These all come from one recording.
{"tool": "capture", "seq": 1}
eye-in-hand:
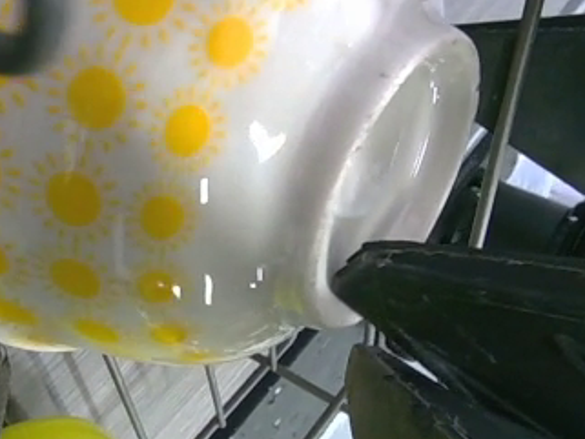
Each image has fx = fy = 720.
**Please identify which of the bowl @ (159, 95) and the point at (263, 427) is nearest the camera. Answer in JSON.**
{"value": "bowl @ (159, 95)"}

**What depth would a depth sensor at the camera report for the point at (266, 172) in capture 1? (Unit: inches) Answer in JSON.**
{"value_in": 3.9}

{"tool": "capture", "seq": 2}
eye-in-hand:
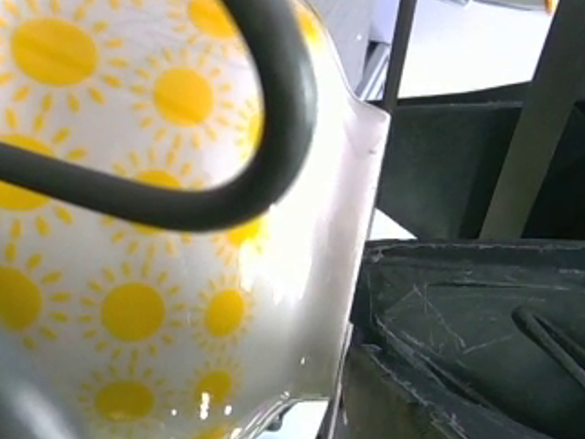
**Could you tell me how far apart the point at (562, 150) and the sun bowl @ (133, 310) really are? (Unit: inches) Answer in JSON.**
{"value_in": 5.6}

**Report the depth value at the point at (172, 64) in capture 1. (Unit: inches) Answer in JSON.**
{"value_in": 3.7}

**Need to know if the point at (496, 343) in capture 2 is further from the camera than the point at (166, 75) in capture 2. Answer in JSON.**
{"value": true}

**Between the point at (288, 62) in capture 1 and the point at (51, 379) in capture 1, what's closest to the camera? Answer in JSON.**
{"value": "point at (288, 62) in capture 1"}

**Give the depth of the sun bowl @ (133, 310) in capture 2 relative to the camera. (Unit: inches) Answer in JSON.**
{"value_in": 3.7}

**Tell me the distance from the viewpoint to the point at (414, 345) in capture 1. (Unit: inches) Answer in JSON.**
{"value_in": 5.1}

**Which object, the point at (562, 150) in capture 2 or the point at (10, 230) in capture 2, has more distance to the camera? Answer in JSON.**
{"value": "point at (562, 150) in capture 2"}

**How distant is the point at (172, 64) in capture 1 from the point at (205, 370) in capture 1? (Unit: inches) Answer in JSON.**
{"value_in": 7.9}

